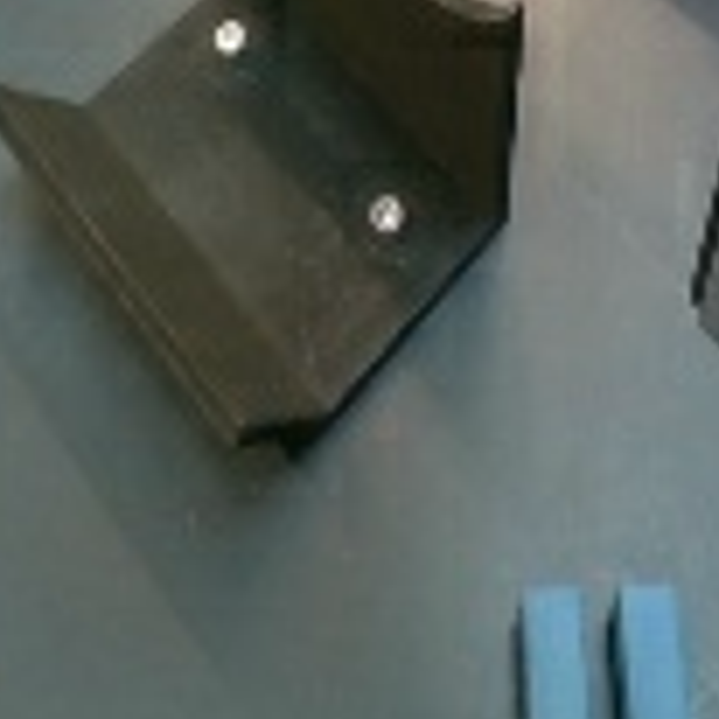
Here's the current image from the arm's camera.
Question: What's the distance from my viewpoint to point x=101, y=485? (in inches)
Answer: The depth of point x=101, y=485 is 12.5 in.

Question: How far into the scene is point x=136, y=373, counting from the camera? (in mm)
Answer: The z-distance from the camera to point x=136, y=373 is 329 mm.

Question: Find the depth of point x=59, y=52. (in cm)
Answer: Along the camera's viewing axis, point x=59, y=52 is 37.6 cm out.

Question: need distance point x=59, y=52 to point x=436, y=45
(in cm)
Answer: Point x=436, y=45 lies at a distance from point x=59, y=52 of about 14.4 cm.

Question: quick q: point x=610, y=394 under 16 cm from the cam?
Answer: nope

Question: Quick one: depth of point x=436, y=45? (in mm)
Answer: The estimated depth of point x=436, y=45 from the camera is 306 mm.

